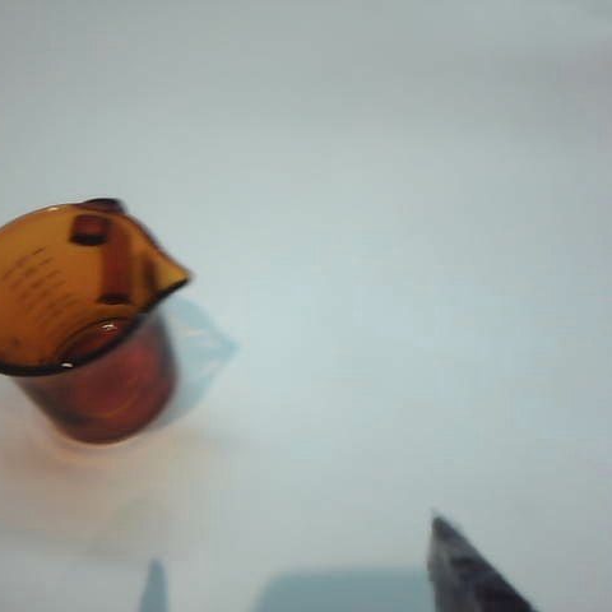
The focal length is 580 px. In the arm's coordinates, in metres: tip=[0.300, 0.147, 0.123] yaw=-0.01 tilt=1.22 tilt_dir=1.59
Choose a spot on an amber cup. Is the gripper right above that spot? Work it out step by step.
Amber cup: at (52, 302)
Where the gripper would land: below the image
Offset right in the image ≈ -0.066 m
Offset up in the image ≈ 0.090 m
Image right, in the arm's axes = (cos(yaw), sin(yaw)) = (cos(-0.01), sin(-0.01)) = (1.000, -0.010)
Image up, in the arm's axes = (-sin(yaw), cos(yaw)) = (0.010, 1.000)
Move = offset right × image right + offset up × image up = -0.066 × (1.000, -0.010) + 0.090 × (0.010, 1.000) = (-0.065, 0.091) m
Target = tip + move = (0.300, 0.147) + (-0.065, 0.091) = (0.235, 0.238) m
Length of the move = √((-0.065)² + 0.091²) = 0.112 m
Lined up (within 0.02 m)? 0.112 ≥ 0.02, so no
